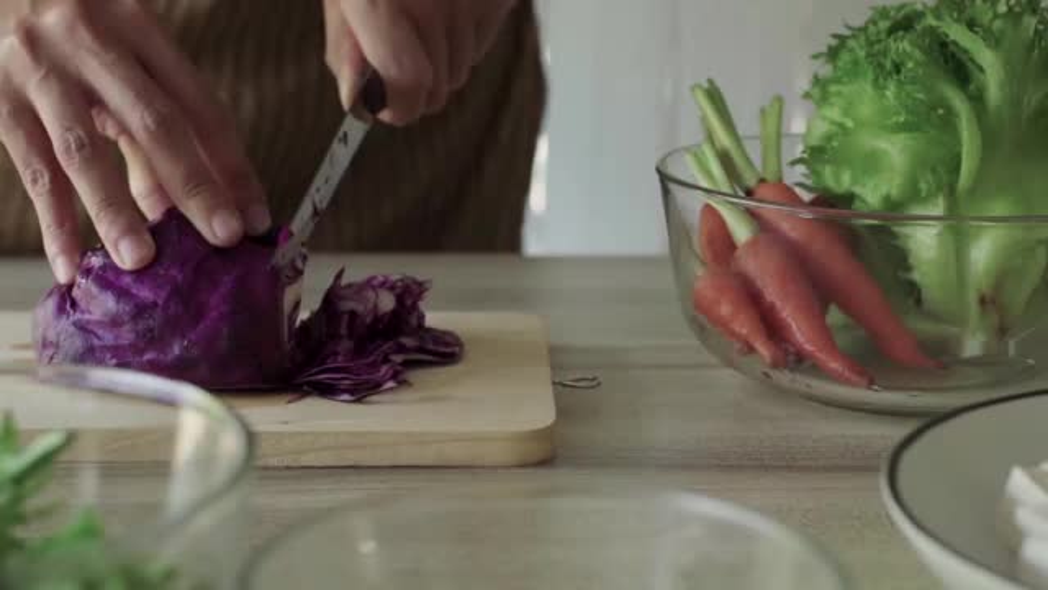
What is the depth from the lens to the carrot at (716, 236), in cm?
123.6
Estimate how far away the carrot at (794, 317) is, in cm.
120.1
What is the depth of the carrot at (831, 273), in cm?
119.6
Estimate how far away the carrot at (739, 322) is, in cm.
122.0
